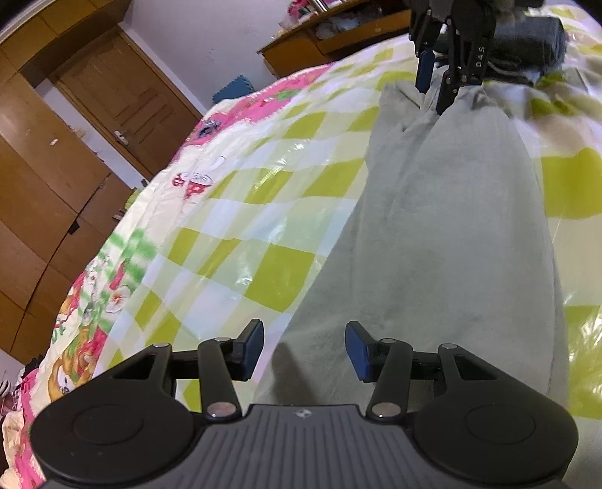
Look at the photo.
In three-dimensional space, how far apart are pixel (164, 97) and pixel (122, 250)? A rough figure will do.
=> 2.4 meters
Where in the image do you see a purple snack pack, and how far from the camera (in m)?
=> I can't spot any purple snack pack.
At which pixel can you see a door, and how far away, in m?
=> (128, 105), 2.0 meters
please estimate depth for pixel (218, 353)
A rough figure will do.
=> 0.1 meters
